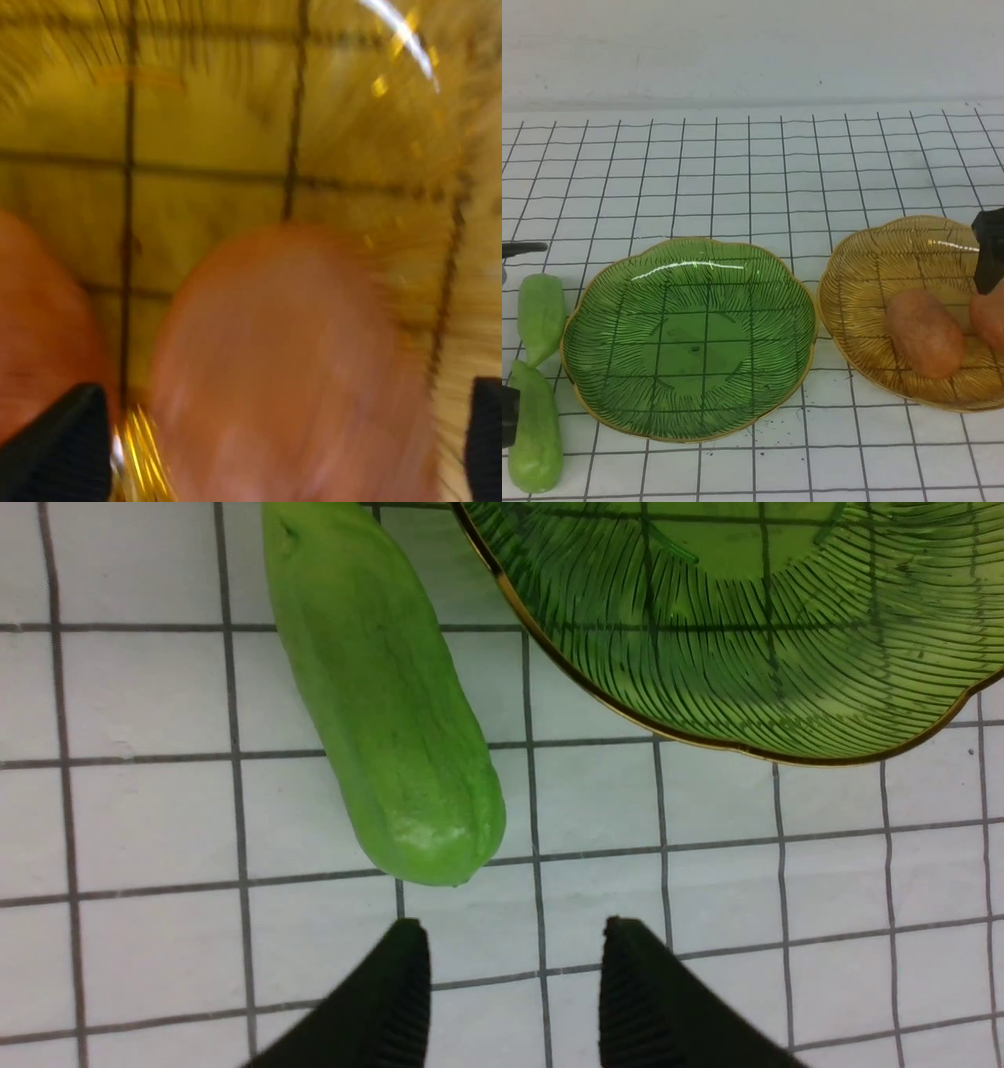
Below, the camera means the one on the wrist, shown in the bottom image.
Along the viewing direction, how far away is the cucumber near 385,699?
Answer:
Approx. 18.8 centimeters.
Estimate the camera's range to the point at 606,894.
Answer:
Approx. 25.1 centimeters.
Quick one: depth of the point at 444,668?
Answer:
Approx. 19.8 centimeters.
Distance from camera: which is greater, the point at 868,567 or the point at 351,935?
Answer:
The point at 868,567.
